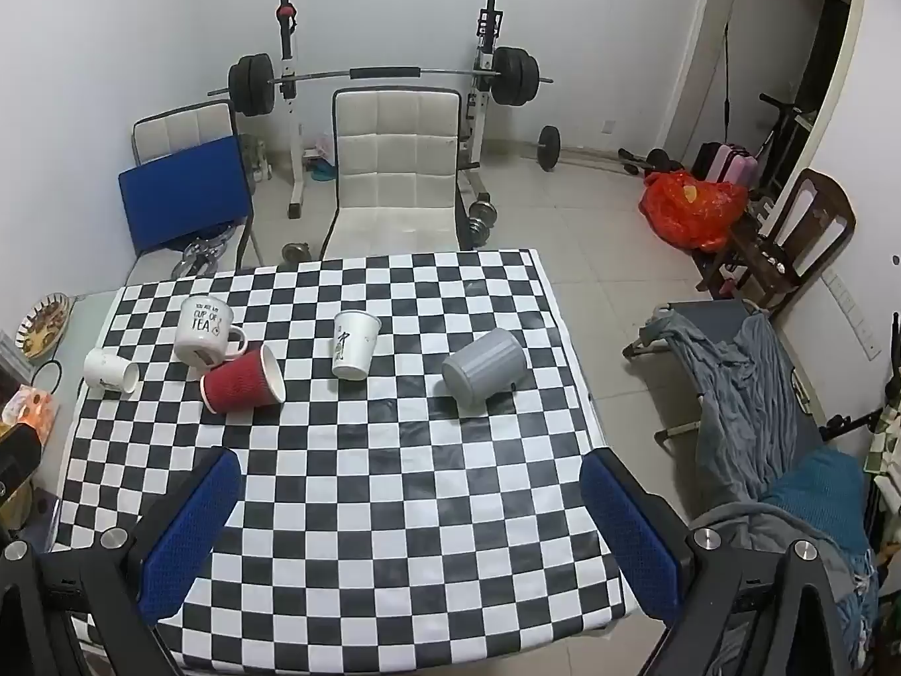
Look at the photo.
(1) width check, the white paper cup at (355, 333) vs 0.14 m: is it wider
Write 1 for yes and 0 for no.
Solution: 0
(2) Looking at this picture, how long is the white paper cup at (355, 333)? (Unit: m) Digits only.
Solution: 0.11
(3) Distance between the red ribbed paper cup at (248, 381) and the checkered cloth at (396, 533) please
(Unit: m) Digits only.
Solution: 0.29
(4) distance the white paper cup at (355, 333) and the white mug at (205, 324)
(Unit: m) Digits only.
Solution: 0.24
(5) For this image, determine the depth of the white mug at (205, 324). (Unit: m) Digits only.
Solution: 0.58
